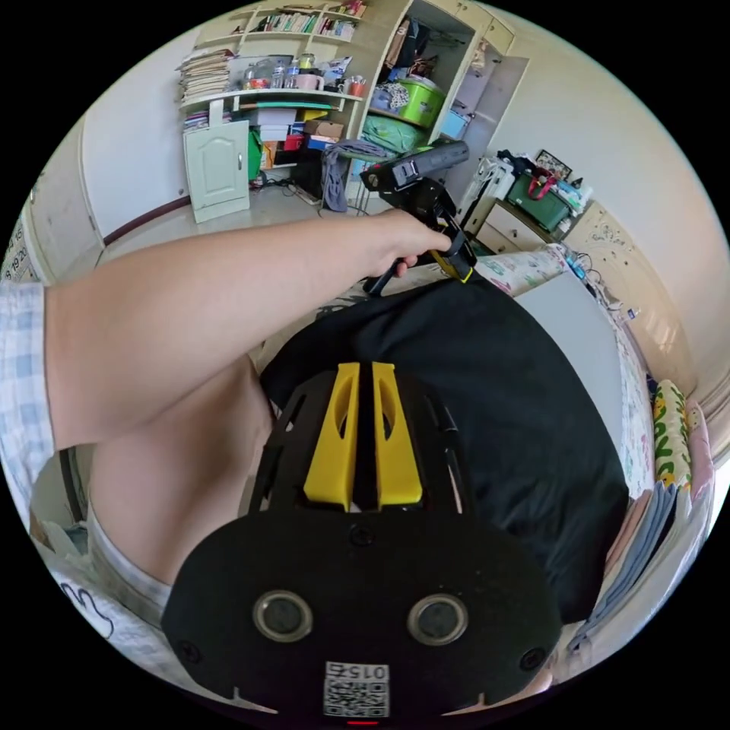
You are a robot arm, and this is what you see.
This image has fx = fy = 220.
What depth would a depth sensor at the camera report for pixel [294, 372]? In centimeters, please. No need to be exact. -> 25 cm
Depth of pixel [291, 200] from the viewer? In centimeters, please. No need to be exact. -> 159 cm
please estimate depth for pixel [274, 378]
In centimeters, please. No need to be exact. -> 24 cm
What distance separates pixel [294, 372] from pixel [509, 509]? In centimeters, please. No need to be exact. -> 31 cm
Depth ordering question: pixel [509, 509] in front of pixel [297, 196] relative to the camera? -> yes
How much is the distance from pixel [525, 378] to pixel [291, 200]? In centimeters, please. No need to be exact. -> 233 cm
